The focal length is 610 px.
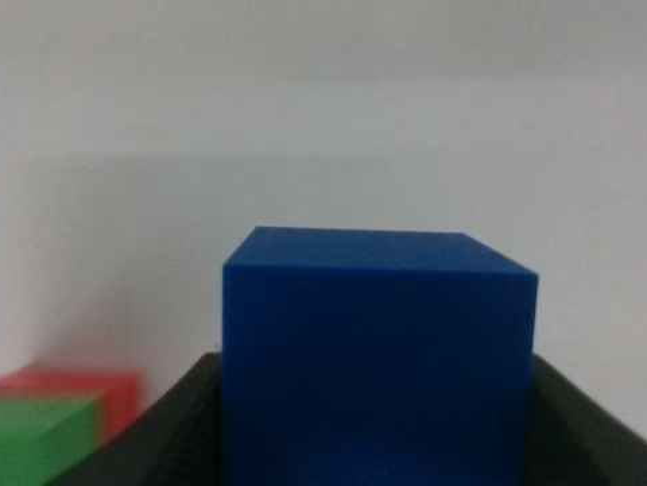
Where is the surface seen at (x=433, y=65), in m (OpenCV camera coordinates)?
(0.052, -0.084, 0.289)

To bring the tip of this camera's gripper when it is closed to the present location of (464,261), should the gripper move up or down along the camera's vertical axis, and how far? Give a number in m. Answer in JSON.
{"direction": "up", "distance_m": 0.029}

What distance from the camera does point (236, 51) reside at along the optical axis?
0.282 m

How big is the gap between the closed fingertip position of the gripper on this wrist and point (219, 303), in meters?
0.163

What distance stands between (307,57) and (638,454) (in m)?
0.238

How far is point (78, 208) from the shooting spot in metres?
0.270

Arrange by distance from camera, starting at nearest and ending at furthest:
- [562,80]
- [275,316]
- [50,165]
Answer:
[275,316] → [50,165] → [562,80]

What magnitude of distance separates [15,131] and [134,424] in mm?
224

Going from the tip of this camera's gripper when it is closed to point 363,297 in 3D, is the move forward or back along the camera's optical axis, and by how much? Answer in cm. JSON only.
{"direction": "back", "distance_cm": 1.7}

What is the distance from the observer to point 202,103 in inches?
10.97

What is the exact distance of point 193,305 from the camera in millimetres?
272

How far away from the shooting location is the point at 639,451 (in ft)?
0.269

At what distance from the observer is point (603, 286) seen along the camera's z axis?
0.289m

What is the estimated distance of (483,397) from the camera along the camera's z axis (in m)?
0.105

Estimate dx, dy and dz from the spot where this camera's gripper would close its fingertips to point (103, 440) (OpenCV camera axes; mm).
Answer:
(-85, 37, 97)

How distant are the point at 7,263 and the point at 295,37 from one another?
0.164 meters

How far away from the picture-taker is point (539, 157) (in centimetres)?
29.0

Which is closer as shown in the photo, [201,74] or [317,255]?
[317,255]

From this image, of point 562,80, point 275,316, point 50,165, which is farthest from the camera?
point 562,80

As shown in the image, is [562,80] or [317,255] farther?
[562,80]

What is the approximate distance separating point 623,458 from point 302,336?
0.162 feet

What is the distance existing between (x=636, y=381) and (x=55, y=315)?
0.875ft

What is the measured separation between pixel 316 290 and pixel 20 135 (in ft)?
0.728

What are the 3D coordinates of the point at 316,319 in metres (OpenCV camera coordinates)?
(-0.001, 0.013, 0.101)

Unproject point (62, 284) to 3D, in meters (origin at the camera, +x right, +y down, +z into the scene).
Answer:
(-0.114, 0.018, 0.267)

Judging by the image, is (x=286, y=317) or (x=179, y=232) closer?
(x=286, y=317)

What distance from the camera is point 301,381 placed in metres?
0.103
